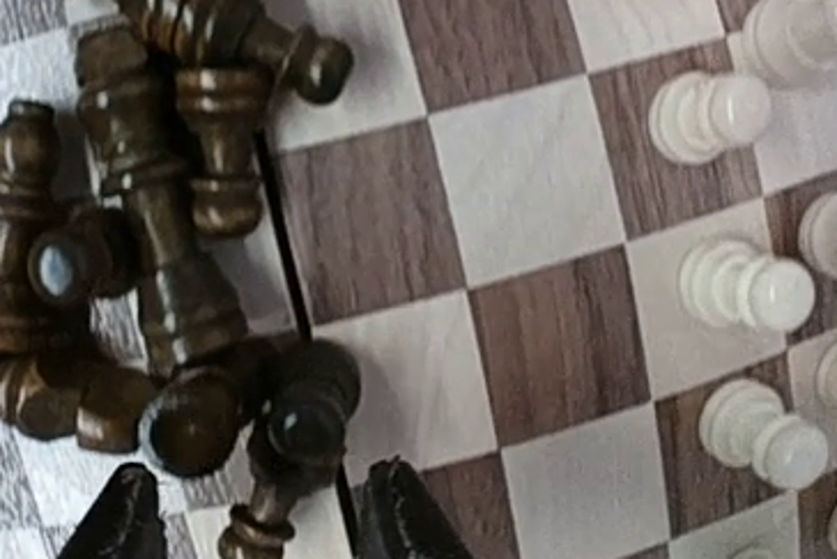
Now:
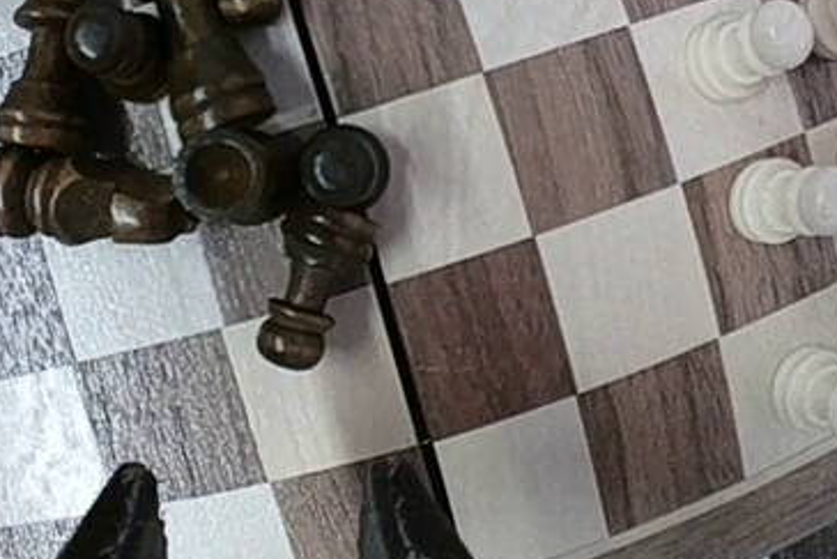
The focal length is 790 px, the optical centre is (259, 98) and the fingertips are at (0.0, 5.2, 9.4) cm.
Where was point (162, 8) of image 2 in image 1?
[133, 214]
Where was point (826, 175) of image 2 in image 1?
[799, 434]
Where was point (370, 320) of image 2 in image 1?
[331, 517]
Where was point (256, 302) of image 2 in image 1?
[220, 495]
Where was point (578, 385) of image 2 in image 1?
out of view
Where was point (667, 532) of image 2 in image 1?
out of view
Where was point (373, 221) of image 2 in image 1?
[338, 448]
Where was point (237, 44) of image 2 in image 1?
[211, 263]
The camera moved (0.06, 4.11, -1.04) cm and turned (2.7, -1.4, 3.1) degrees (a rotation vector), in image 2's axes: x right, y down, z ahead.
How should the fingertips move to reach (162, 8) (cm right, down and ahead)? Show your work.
Same point in image 1: (133, 214)
Lens distortion: small
Without the rotation = (133, 214) rotated by (-2.7, 1.4, -3.1) degrees = (159, 258)
Disparity in y = 258 - 8 = 250 px
Pixels from centre = 258 - 98 = 160 px
Depth = (focal length · move down - pixels from centre · move ahead) / disparity = (790 · 4.11 - 160 · (-1.04)) / 250 = (3246.9 - (-166.4)) / 250 = 3413.3 / 250 = 13.7 cm
Right of the camera = (x - centre x) · depth / focal length = (162 - 259) · 13.7 / 790 = -1.7 cm
Down from the camera = (y - centre y) · depth / focal length = (8 - 98) · 13.7 / 790 = -1.6 cm
Offset = (right, down, depth) - fingertips = (-1.7, -1.6, 13.7) - (0.0, 5.2, 9.4) = (-1.7, -6.8, 4.3) cm
Between the fingers? no
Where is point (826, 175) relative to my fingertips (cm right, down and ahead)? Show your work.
Same point in image 1: (799, 434)
Lens distortion: too large to triangulate
Depth ≈ 10.2 cm
Right of the camera ≈ 8.9 cm
Down from the camera ≈ 1.2 cm
Offset = (right, down, depth) - fingertips = (8.9, 1.2, 10.2) - (0.0, 5.2, 9.4) = (8.9, -4.0, 0.8) cm
Between the fingers? no
